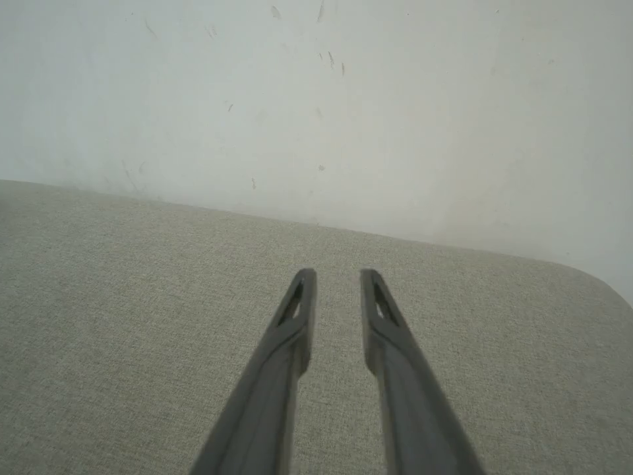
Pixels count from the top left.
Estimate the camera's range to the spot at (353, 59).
44.3 centimetres
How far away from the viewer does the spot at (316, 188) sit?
56.9 centimetres
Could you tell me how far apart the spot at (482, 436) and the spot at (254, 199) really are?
50.7 centimetres
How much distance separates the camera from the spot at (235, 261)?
36.7 centimetres
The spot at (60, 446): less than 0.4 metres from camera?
yes
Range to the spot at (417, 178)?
51.2 centimetres
